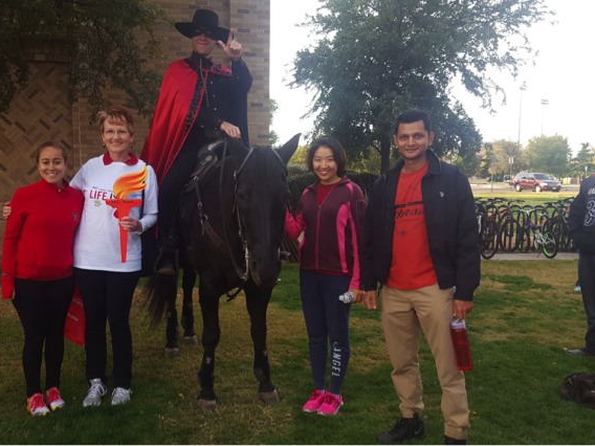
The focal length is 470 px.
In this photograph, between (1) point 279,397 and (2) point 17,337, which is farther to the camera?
(2) point 17,337

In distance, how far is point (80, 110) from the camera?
9.47 meters

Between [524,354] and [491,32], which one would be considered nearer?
[524,354]

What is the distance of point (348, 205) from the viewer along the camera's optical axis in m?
3.43

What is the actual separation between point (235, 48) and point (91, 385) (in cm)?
310

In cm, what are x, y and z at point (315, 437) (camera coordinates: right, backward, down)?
(13, -334, 152)

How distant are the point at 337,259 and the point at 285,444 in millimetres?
1339

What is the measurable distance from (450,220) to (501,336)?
12.8 ft

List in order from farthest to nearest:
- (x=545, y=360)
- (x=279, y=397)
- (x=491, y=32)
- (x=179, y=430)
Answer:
(x=491, y=32) > (x=545, y=360) > (x=279, y=397) > (x=179, y=430)

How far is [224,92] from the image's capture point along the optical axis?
4.37 metres

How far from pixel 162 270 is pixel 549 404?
343 cm

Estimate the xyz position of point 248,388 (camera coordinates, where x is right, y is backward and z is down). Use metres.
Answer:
(-0.44, -4.16, 1.48)

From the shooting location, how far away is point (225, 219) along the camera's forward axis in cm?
338

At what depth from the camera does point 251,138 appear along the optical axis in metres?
9.95

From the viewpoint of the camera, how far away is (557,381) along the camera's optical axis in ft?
14.9

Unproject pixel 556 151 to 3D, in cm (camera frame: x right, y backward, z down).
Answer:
(3377, -6348, -938)

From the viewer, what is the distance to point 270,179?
3040 millimetres

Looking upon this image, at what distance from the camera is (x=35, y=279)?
10.4ft

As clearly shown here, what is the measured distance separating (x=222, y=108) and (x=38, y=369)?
270 centimetres

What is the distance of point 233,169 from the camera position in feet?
11.3

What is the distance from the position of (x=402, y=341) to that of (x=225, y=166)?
5.81 ft

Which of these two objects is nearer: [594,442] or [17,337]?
[594,442]

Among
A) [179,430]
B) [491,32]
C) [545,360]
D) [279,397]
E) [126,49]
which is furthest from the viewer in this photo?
[491,32]
